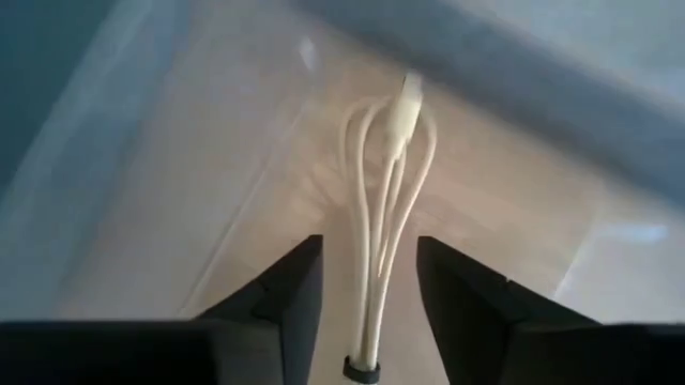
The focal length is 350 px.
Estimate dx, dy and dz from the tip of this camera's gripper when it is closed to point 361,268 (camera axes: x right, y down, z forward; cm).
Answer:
(-0.4, 0.9, 1.2)

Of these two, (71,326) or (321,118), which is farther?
(321,118)

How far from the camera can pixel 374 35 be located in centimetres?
14.0

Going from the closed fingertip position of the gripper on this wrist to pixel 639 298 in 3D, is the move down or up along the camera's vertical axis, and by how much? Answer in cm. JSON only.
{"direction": "down", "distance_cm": 2.2}

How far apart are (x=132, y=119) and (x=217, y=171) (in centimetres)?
4.5

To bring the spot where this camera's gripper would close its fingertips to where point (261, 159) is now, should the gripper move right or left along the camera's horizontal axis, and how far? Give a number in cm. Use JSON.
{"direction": "left", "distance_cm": 4.3}

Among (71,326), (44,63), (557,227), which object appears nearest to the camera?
(71,326)

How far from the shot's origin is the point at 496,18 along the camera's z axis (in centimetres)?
14.0

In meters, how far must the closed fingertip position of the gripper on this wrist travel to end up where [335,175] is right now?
0.04

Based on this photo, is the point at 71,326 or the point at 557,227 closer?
the point at 71,326

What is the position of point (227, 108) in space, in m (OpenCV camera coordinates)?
(-0.048, -0.035, 0.146)

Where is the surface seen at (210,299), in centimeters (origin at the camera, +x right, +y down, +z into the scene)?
(-5.3, 4.4, 14.0)

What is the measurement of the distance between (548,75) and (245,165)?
12.6 cm

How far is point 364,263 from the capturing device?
12.1 centimetres

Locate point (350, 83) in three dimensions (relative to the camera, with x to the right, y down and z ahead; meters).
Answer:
(0.004, -0.042, 0.137)

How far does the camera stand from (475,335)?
71mm

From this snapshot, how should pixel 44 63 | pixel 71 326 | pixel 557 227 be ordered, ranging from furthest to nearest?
1. pixel 44 63
2. pixel 557 227
3. pixel 71 326

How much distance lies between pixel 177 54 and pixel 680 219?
0.689 feet

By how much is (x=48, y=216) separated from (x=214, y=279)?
78 millimetres

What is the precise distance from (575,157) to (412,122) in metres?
0.06

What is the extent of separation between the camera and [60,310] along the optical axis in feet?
0.47

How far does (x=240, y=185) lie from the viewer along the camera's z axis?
5.57 inches

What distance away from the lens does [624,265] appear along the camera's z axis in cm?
12.9

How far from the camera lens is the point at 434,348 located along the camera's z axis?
127mm

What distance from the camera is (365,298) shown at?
12.0 cm

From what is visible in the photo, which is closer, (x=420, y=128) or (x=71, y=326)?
(x=71, y=326)

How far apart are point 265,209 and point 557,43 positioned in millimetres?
134
